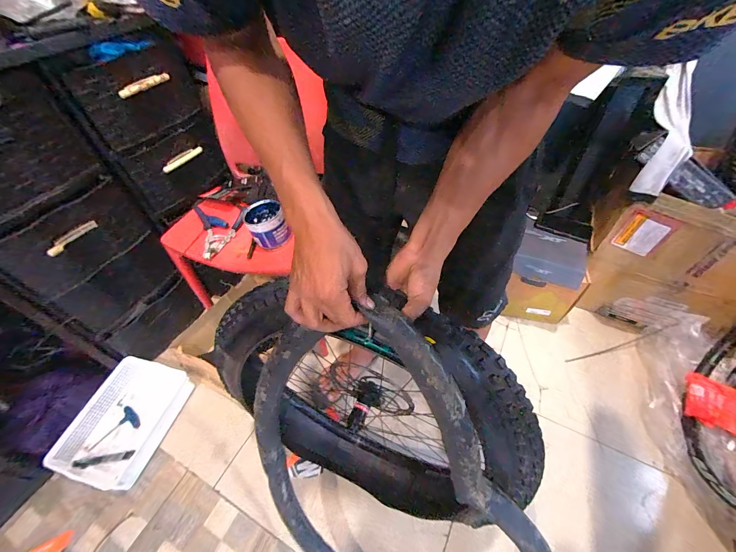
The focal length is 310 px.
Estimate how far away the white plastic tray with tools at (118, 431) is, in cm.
95.8
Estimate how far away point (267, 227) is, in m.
0.783
